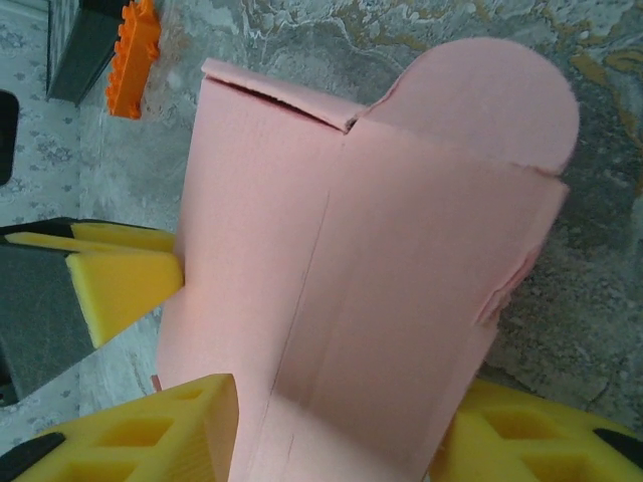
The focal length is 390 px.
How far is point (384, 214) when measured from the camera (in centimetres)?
7.3

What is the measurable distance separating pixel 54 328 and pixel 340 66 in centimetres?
14.1

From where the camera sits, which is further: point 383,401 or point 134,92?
point 134,92

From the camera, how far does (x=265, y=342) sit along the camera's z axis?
105mm

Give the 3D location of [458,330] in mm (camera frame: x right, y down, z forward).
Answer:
(23, 15, 66)

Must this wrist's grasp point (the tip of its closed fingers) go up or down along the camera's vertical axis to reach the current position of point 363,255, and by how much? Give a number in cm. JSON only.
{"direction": "up", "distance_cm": 3.3}

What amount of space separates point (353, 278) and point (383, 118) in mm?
31

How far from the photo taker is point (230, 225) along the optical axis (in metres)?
0.128

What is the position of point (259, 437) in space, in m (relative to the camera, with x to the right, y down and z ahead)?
(-0.017, 0.052, 0.104)

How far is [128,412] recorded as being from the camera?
0.072 metres

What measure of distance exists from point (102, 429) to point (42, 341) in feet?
0.303

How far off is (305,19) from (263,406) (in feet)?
0.503

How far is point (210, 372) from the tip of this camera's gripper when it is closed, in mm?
59

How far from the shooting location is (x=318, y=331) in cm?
8.6

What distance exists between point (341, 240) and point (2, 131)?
0.179 meters

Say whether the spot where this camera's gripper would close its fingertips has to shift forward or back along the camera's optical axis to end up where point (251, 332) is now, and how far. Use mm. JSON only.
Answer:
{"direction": "forward", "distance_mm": 18}

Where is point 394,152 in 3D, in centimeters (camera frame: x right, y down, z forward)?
(1.3, -1.6, 7.1)

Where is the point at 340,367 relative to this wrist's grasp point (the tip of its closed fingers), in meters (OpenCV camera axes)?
(0.003, -0.009, -0.012)

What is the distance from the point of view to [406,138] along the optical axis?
70mm

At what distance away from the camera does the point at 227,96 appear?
0.133m

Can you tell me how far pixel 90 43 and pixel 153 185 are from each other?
8.69 inches

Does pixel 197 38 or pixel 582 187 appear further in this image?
pixel 197 38

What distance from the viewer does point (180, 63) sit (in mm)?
283

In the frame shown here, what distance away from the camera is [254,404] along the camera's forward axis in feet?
0.351

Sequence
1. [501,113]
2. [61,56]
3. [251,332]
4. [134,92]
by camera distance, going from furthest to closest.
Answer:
[61,56]
[134,92]
[251,332]
[501,113]

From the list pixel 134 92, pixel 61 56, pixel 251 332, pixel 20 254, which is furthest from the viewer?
pixel 61 56
